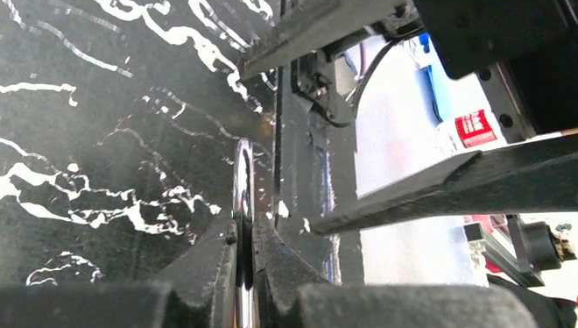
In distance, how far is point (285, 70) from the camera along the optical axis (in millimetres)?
368

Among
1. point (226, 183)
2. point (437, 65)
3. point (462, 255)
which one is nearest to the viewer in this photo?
point (226, 183)

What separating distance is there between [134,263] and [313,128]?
0.235m

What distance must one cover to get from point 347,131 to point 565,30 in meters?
0.318

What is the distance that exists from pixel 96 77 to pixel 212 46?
0.367ft

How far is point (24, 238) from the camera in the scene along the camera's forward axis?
0.146 meters

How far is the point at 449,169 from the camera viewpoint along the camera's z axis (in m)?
0.131

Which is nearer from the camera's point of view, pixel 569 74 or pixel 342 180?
pixel 569 74

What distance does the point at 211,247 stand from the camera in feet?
0.331

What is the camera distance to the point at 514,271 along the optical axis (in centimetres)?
85.2

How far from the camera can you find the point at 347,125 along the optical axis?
432 mm

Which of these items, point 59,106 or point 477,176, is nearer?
point 477,176

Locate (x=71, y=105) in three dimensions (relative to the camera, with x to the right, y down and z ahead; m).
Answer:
(-0.111, -0.030, 0.182)

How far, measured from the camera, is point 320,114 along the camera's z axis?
1.295 feet

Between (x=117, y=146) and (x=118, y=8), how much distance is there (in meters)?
0.094

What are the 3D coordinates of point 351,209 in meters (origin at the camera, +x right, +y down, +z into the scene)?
(0.021, 0.016, 0.134)

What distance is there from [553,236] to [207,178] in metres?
0.920

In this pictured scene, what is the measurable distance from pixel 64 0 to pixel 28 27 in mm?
31

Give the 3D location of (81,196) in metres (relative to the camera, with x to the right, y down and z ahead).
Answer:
(-0.099, 0.016, 0.172)

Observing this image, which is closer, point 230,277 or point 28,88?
point 230,277

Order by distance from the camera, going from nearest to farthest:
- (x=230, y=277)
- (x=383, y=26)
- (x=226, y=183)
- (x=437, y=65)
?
1. (x=230, y=277)
2. (x=226, y=183)
3. (x=383, y=26)
4. (x=437, y=65)

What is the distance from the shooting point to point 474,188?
0.111 meters

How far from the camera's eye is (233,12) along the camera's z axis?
1.081 ft
